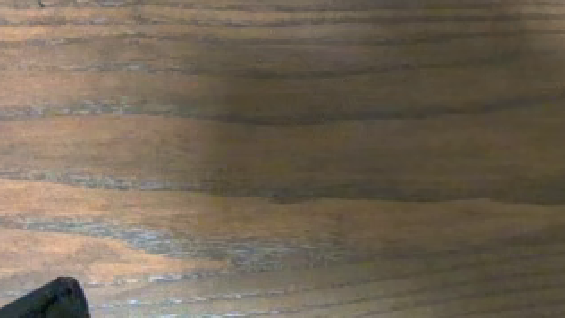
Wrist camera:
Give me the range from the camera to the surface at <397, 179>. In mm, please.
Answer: 199
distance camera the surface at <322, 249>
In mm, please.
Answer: 194
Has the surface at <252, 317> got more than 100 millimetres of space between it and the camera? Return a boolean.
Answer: True
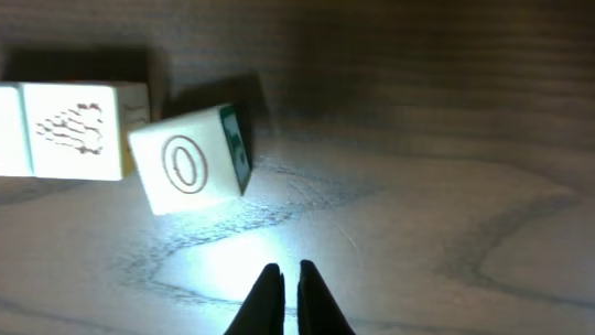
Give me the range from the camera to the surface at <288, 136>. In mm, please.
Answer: 141
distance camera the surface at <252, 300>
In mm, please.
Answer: 72
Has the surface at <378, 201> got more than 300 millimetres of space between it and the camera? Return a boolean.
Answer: False
